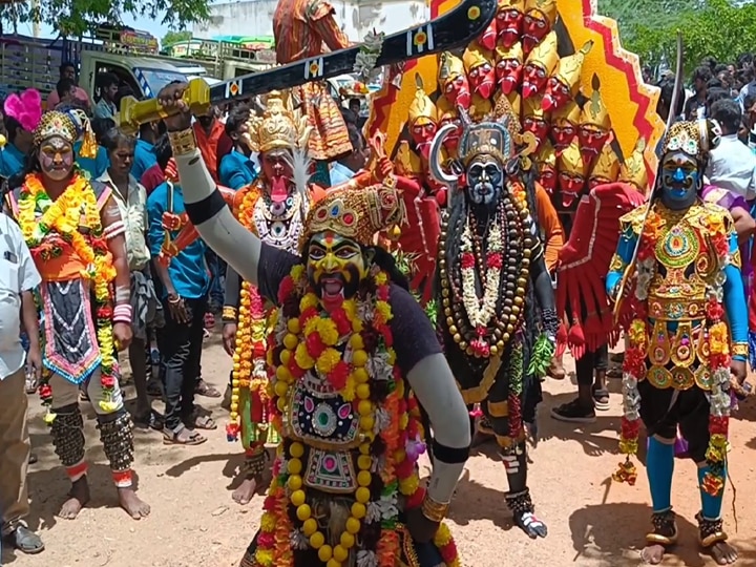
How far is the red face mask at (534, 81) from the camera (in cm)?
573.8
